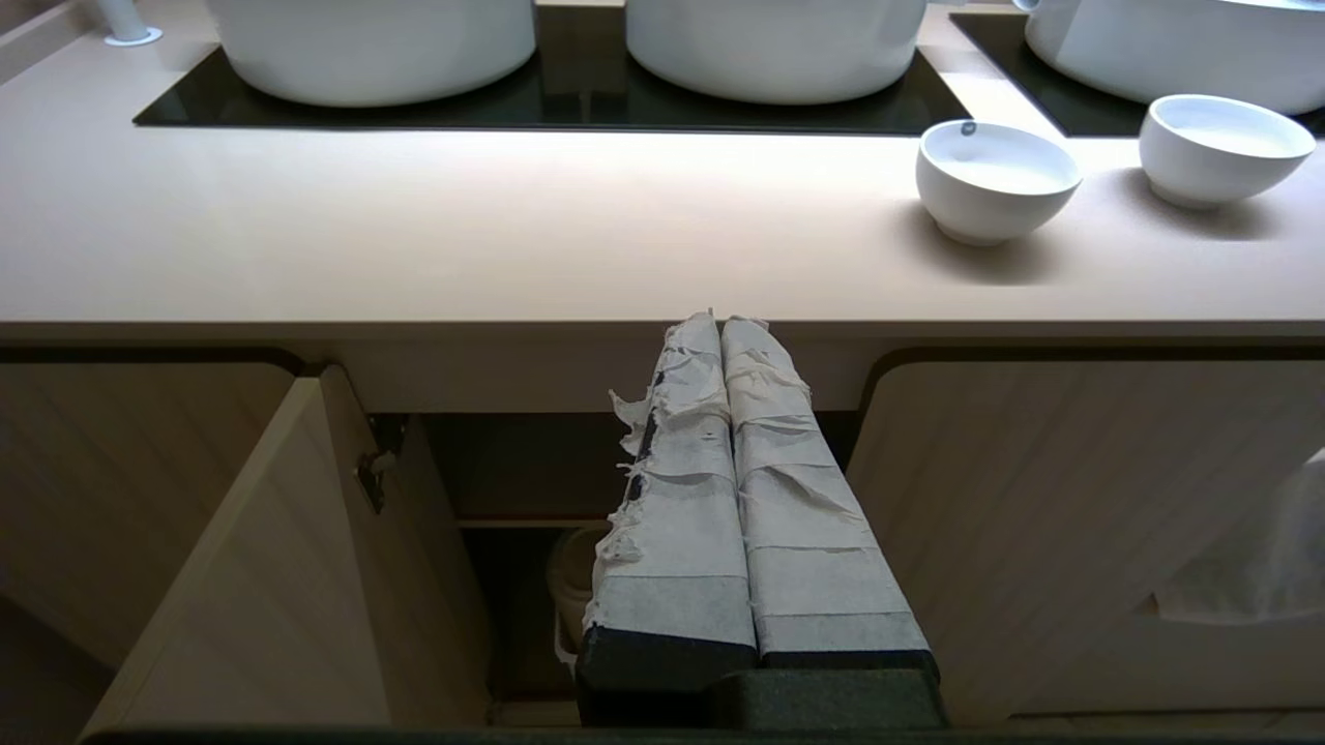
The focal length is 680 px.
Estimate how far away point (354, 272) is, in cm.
47.5
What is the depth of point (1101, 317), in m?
0.463
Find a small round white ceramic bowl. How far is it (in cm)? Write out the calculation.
Pixel: (987, 195)
Edges: (916, 174), (1070, 197)
Size in pixels = sqrt((1070 - 916)^2 + (197 - 174)^2) = 156 px
Real size: about 10.4 cm
Distance = focal length * real size / size in pixels = 680 * 10.4 / 156 = 45.3 cm
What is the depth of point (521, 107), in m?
0.665
